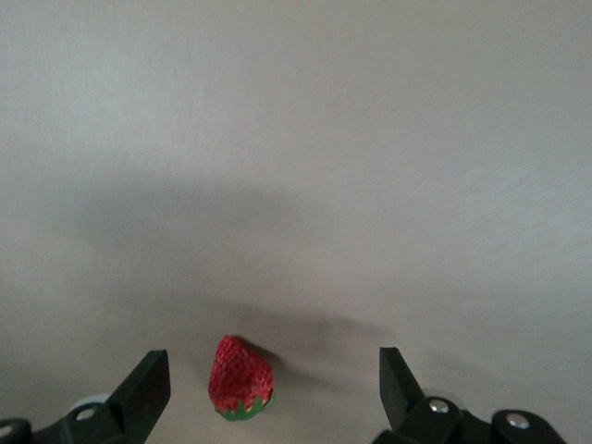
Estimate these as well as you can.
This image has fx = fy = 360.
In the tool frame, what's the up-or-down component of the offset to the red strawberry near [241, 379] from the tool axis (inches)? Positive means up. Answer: -0.6
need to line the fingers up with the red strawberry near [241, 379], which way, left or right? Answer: left
